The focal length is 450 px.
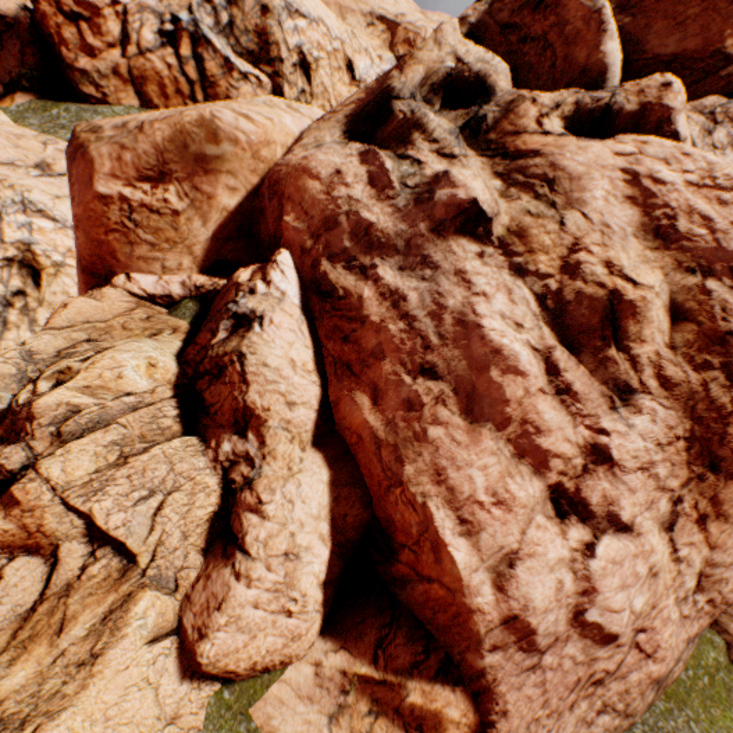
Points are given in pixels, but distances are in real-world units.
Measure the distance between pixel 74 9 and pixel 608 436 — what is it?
66595 millimetres

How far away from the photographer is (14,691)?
15.0ft

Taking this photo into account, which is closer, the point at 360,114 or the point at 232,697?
the point at 232,697

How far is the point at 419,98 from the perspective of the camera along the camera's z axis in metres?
7.25

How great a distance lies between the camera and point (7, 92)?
5269 centimetres

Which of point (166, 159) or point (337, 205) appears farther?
point (166, 159)

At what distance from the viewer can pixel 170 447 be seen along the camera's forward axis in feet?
19.2

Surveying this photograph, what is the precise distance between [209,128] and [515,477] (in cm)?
671

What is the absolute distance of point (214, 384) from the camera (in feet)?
20.0

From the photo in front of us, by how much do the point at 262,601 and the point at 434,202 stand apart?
5437 millimetres

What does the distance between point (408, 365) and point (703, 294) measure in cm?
354

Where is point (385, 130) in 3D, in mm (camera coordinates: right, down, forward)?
(311, -3642, 7100)

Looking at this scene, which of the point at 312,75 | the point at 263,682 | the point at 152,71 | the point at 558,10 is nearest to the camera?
the point at 263,682

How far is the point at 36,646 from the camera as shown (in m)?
4.83

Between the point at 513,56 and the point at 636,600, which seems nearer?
the point at 636,600

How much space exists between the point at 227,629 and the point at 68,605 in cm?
191

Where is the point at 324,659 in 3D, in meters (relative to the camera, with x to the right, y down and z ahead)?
(-0.50, 3.52, 5.16)

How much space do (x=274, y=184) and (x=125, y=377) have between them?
3596 millimetres

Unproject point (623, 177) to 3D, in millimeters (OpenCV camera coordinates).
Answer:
(3423, -2495, 5972)

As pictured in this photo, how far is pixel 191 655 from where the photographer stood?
485 cm

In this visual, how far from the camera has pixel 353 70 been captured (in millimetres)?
62847

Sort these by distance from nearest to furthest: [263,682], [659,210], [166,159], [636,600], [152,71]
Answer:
[636,600] < [263,682] < [659,210] < [166,159] < [152,71]

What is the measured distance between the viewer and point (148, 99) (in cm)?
5155
